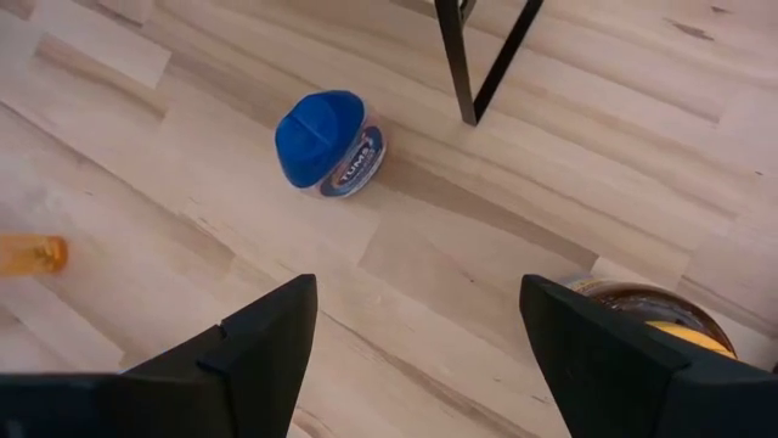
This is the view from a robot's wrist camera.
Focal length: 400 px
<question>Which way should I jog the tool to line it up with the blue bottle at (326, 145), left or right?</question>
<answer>Left.</answer>
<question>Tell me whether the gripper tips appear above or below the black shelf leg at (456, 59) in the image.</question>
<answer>Below.</answer>
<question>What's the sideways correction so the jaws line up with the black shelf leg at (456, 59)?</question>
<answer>Right by 2.5 cm.</answer>
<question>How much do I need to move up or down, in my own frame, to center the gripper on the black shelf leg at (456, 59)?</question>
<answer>Up by 6.2 cm.</answer>
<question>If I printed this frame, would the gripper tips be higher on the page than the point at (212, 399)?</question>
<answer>Yes.</answer>
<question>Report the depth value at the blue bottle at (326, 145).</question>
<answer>Roughly 24.0 cm.</answer>
